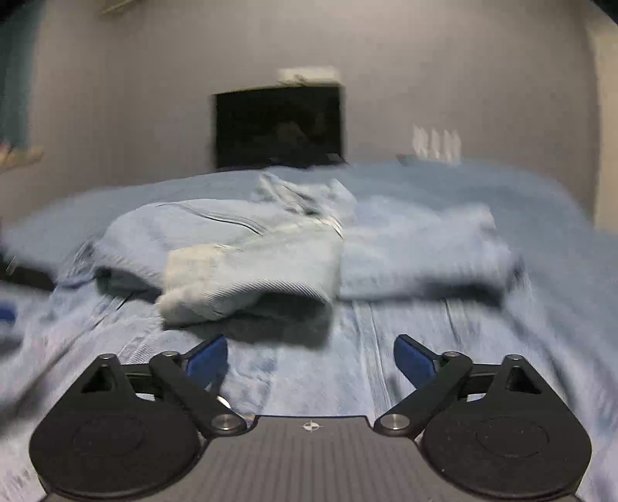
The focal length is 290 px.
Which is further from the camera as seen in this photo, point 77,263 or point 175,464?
point 77,263

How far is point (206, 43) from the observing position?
4.945ft

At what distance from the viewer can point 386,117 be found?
5.389 feet

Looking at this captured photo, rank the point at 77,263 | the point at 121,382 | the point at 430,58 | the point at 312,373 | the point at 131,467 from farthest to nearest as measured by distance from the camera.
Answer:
the point at 430,58 → the point at 77,263 → the point at 312,373 → the point at 121,382 → the point at 131,467

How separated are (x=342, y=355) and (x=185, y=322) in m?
0.11

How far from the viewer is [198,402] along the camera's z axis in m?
0.06

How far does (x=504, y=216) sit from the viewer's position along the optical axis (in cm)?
45.9

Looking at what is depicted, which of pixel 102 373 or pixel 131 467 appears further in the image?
pixel 102 373

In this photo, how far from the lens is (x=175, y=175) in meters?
1.88

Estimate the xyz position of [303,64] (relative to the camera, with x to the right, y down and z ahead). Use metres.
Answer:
(-0.082, -1.375, 1.559)

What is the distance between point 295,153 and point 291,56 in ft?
2.36

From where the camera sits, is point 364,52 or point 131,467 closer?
point 131,467

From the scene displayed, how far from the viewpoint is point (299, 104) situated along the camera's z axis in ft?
5.18

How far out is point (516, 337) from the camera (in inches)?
7.06

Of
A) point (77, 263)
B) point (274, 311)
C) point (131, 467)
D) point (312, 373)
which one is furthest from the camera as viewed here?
point (77, 263)

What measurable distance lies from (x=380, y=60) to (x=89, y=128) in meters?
2.24

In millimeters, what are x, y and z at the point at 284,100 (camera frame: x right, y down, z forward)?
(-198, -1064, 1569)

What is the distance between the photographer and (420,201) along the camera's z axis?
0.55m

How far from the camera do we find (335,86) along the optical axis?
1523 millimetres

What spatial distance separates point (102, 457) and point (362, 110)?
1967mm

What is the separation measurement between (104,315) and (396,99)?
6.372 feet

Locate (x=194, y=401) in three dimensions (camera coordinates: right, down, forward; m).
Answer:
(-0.031, 0.034, 0.064)

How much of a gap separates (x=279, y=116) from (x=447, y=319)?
176.0cm
